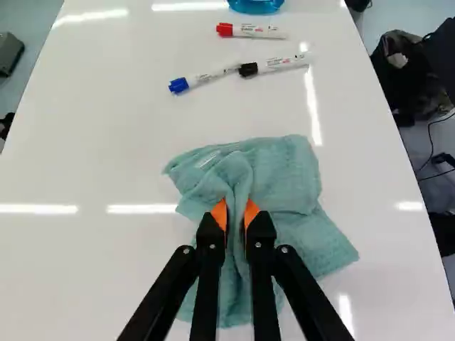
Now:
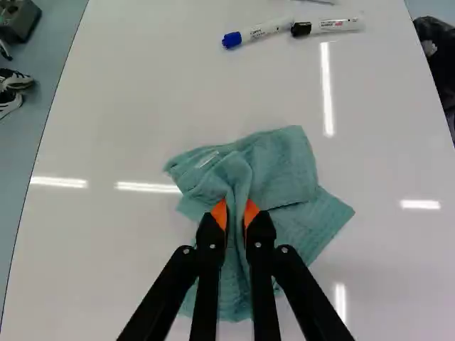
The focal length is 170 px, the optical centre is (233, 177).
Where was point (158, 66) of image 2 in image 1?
[104, 115]
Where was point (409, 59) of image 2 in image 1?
[361, 89]
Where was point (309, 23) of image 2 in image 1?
[255, 64]
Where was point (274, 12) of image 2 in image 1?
[222, 53]
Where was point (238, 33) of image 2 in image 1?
[184, 78]
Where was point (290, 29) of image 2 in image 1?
[238, 70]
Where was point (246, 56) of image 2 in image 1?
[194, 100]
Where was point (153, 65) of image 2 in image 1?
[100, 115]
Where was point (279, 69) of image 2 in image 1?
[228, 111]
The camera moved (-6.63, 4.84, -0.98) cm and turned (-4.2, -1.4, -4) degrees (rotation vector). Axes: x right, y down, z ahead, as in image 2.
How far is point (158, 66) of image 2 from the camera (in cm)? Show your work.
Same point in image 1: (104, 115)
Lens distortion: small
Without the rotation = (104, 115) rotated by (4.2, 1.4, 4) degrees = (112, 93)
Parallax in x = 112 - 158 = -46 px
Pixels from centre = 112 - 233 = -121 px
Depth = (focal length × move right - pixels from centre × move ahead) / parallax = (170 × (-6.63) - (-121) × (-0.98)) / (-46) = (-1127.1 - 118.58) / (-46) = -1245.68 / (-46) = 27.1 cm
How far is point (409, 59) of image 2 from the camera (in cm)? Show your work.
Same point in image 1: (361, 89)
Lens distortion: too large to triangulate
Depth by eye ≈ 26.4 cm
